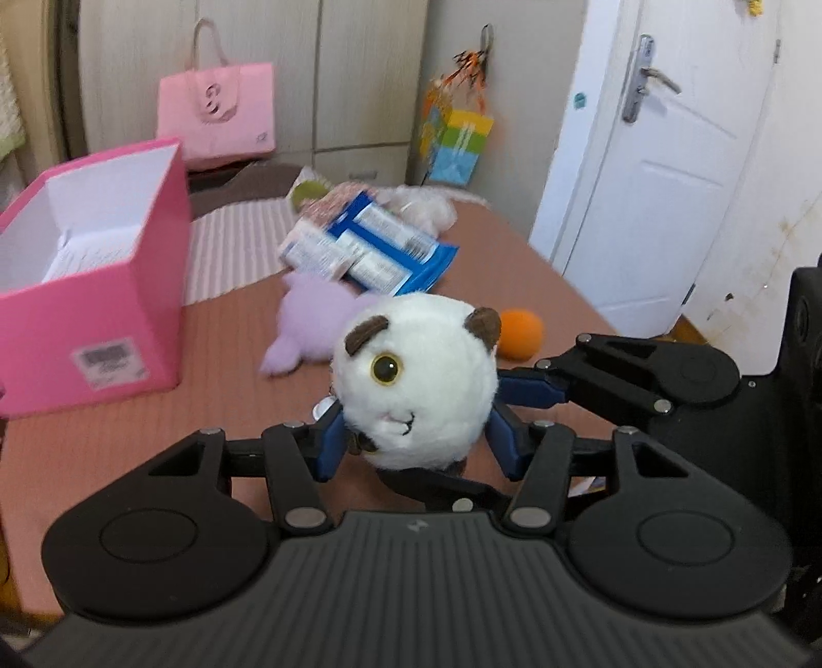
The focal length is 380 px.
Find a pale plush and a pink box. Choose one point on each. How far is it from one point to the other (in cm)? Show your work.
Pale plush: at (424, 418), depth ≈ 11.6 cm
Pink box: at (95, 240), depth ≈ 34.2 cm
Offset in the image plane ≈ 41.7 cm
Depth offset = 34.2 − 11.6 = 22.6 cm
Straight-line distance = √(offset in the image plane² + depth offset²) = √(41.7² + 22.6²) = 47.4 cm
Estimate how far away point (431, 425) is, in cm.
11.6
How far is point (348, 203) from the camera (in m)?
0.368
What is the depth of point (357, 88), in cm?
99.3
